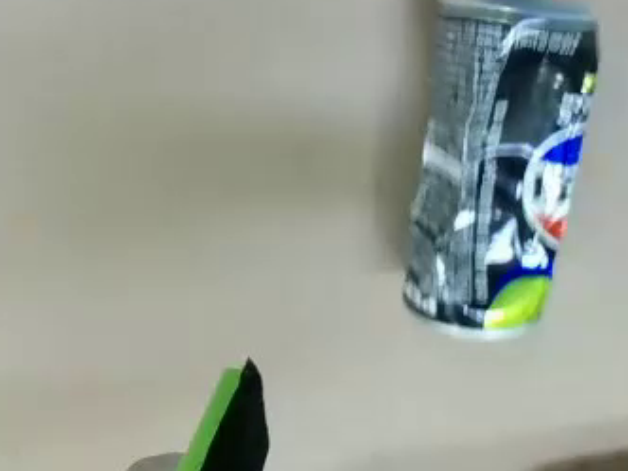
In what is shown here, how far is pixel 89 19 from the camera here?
0.700 ft

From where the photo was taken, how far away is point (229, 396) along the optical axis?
133 millimetres

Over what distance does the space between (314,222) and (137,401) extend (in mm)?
104

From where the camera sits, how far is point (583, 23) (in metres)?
0.190

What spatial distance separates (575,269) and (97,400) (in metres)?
0.207

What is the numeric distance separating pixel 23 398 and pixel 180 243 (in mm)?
97

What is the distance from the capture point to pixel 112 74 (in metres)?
0.221

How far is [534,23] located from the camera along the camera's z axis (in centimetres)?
18.7

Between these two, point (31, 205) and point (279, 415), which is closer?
point (31, 205)

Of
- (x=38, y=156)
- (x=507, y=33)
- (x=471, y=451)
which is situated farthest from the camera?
(x=471, y=451)

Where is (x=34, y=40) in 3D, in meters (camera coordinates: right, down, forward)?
(-0.095, -0.064, 0.213)

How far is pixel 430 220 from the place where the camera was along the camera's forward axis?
230 millimetres

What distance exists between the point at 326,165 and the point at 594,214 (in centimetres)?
11.6

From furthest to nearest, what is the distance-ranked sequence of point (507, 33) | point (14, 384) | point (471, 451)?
point (471, 451), point (14, 384), point (507, 33)

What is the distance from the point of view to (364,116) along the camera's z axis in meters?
0.240

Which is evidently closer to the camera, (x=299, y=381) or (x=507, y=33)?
(x=507, y=33)

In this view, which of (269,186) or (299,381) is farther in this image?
(299,381)

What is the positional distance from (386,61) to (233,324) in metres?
0.114

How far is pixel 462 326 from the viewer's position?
8.76 inches

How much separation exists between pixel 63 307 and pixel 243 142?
93 mm

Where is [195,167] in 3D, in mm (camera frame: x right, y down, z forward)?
(-42, -24, 238)

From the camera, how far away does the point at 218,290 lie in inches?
10.09

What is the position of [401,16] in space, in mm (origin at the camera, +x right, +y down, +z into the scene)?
(29, -76, 228)
